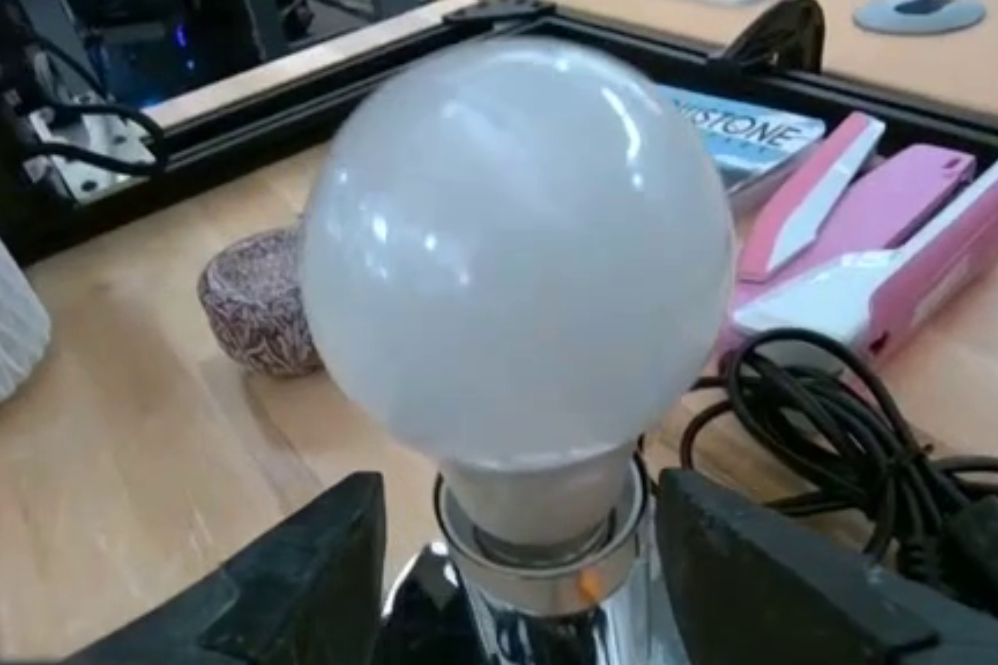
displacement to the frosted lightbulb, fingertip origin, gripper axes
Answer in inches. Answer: Left 0.2 inches / up 1.7 inches / back 1.2 inches.
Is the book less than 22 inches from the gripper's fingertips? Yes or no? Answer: Yes.
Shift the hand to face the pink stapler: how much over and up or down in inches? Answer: Right 4.8 inches / up 0.4 inches.
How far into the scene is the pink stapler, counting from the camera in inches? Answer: About 9.8 inches.
